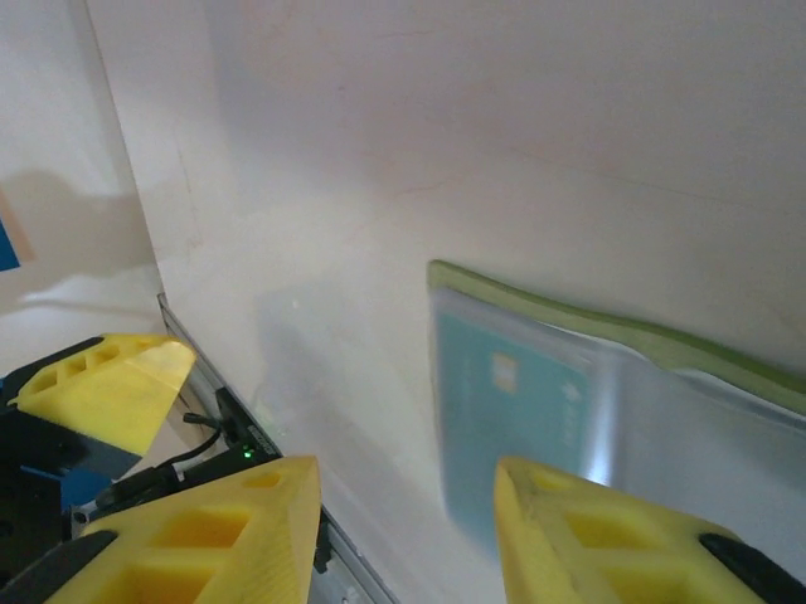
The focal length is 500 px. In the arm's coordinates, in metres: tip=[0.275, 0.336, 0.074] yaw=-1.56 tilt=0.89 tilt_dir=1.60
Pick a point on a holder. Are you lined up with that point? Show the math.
Holder: pixel (631, 334)
Spot straight below the gripper: (579, 372)
Offset right in the image ≈ 0.009 m
Offset up in the image ≈ 0.014 m
Image right, in the arm's axes = (cos(yaw), sin(yaw)) = (cos(-1.56), sin(-1.56)) = (0.011, -1.000)
Image up, in the arm's axes = (-sin(yaw), cos(yaw)) = (1.000, 0.011)
Move = offset right × image right + offset up × image up = 0.009 × (0.011, -1.000) + 0.014 × (1.000, 0.011) = (0.014, -0.009) m
Goal = tip + move = (0.275, 0.336) + (0.014, -0.009) = (0.289, 0.327) m
Length of the move = √(0.014² + (-0.009)²) = 0.017 m
Lined up (within 0.02 m)? 0.017 < 0.02, so yes
